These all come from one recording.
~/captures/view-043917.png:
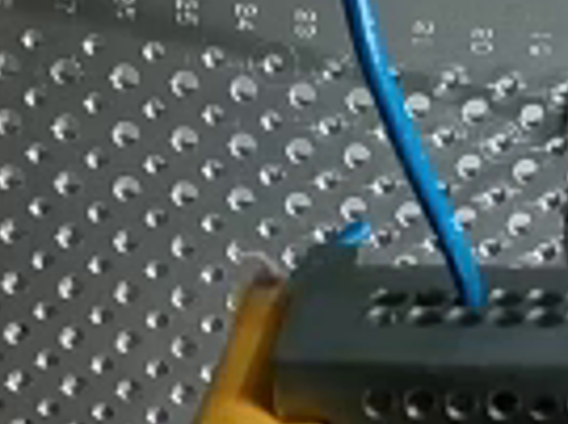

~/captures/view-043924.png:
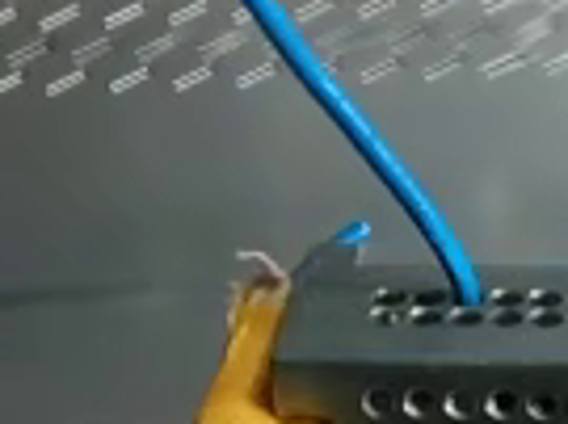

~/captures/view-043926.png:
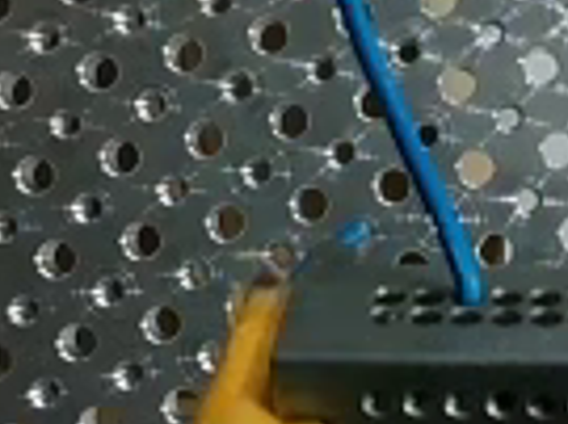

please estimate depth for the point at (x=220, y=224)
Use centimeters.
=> Around 31.3 centimeters
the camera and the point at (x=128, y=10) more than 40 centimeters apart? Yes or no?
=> No
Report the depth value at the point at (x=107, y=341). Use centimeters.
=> Around 31.2 centimeters
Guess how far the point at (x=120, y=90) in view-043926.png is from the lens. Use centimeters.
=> Around 30.9 centimeters
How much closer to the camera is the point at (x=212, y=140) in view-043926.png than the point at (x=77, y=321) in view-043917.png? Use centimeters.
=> 19.9 centimeters
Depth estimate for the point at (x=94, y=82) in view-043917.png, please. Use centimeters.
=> Around 47.9 centimeters
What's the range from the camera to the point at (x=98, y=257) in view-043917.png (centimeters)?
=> Around 50.2 centimeters
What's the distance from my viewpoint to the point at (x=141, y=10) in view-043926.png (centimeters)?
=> Around 31.0 centimeters
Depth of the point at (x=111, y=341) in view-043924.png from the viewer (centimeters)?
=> Around 46.8 centimeters
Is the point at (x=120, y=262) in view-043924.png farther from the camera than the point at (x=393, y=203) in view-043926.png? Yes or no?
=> Yes
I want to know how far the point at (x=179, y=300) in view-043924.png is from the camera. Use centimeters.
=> Around 46.2 centimeters
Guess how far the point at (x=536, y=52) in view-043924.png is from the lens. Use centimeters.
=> Around 42.6 centimeters
